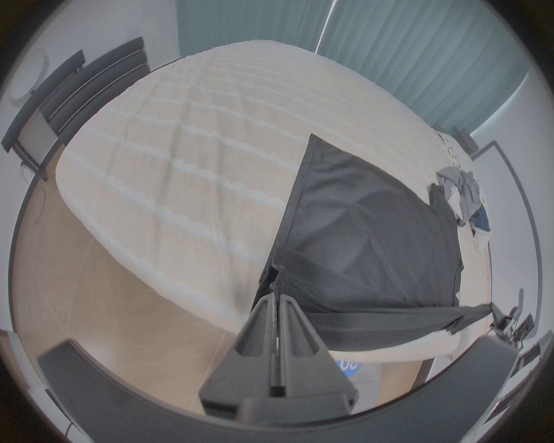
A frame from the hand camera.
- Find the distance between the spot at pixel column 198, row 247 and the spot at pixel column 211, row 257.
[A] 2.1 centimeters
[B] 8.9 centimeters
[C] 4.3 centimeters
[D] 18.4 centimeters
- A
- Guess how far the spot at pixel column 271, row 181 is from the lens.
[A] 6.9 centimeters
[B] 22.3 centimeters
[C] 12.4 centimeters
- B
- Where along the depth axis is the spot at pixel column 198, row 247, counting from the camera?
[A] 24.1 centimeters
[B] 17.0 centimeters
[C] 12.0 centimeters
- B
- The spot at pixel column 340, row 165 and the spot at pixel column 211, row 257: which of them is farther from the lens?
[A] the spot at pixel column 211, row 257
[B] the spot at pixel column 340, row 165
- B
- The spot at pixel column 228, row 142 is it farther from camera than the spot at pixel column 288, row 240?
[A] No
[B] Yes
- B
- please estimate depth for the spot at pixel column 382, row 221
[A] 41.9 centimeters
[B] 22.6 centimeters
- B
